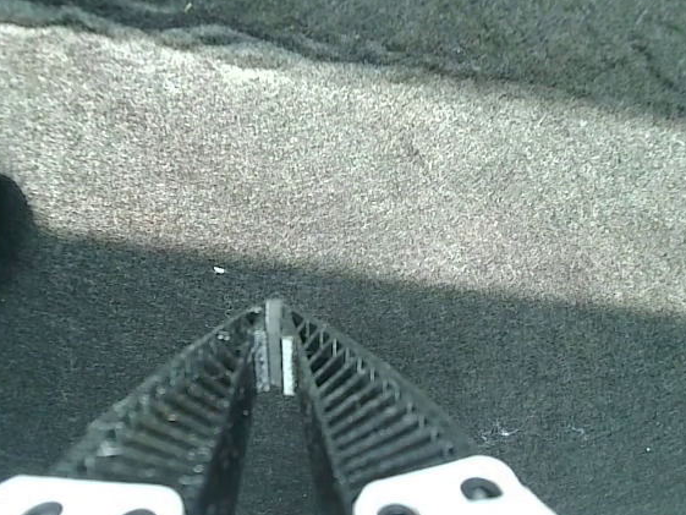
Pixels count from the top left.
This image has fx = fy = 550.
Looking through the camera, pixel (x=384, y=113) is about 0.181 m away.
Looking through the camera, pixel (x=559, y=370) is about 0.219 m away.
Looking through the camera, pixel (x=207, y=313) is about 0.204 m away.
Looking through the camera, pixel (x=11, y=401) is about 0.212 m away.
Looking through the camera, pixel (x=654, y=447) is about 0.233 m away.
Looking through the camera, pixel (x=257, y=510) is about 0.241 m away.
